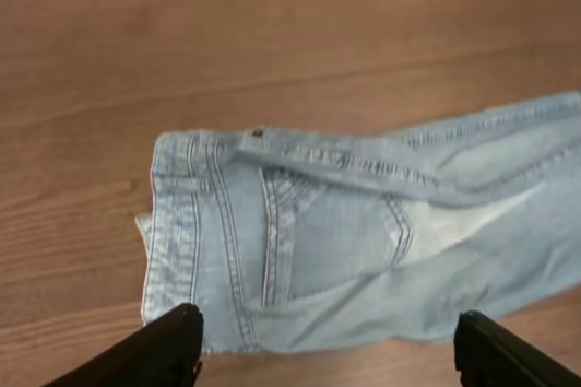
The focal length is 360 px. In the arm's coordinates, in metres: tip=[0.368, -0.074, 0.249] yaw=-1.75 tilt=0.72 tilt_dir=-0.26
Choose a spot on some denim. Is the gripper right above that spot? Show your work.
Denim: pixel (332, 238)
Going straight down, the gripper lands at: (312, 300)
Error right in the image ≈ 0.018 m
Error up in the image ≈ 0.058 m
Image right, in the arm's axes = (cos(yaw), sin(yaw)) = (cos(-1.75), sin(-1.75)) = (-0.178, -0.984)
Image up, in the arm's axes = (-sin(yaw), cos(yaw)) = (0.984, -0.178)
Move = error right × image right + error up × image up = 0.018 × (-0.178, -0.984) + 0.058 × (0.984, -0.178) = (0.054, -0.028) m
Goal = tip + move = (0.368, -0.074) + (0.054, -0.028) = (0.422, -0.102) m
Distance to move = √(0.054² + (-0.028)²) = 0.061 m
Lined up (within 0.02 m)? 0.061 ≥ 0.02, so no
